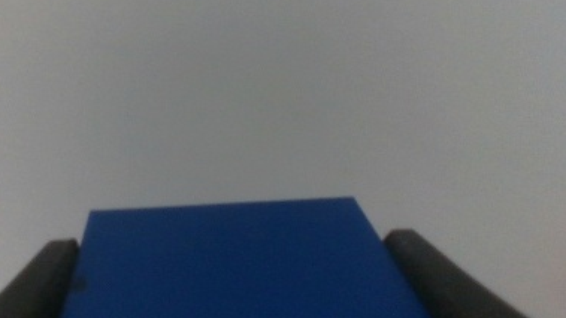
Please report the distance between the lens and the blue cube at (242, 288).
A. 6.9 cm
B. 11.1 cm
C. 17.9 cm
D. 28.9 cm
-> B
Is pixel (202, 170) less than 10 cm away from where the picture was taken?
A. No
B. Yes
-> A
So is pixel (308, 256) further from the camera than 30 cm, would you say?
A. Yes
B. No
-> B
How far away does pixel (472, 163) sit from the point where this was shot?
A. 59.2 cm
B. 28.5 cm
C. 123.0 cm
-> B
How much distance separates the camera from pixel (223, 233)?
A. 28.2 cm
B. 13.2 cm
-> B
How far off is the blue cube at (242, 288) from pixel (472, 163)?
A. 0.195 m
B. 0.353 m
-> A
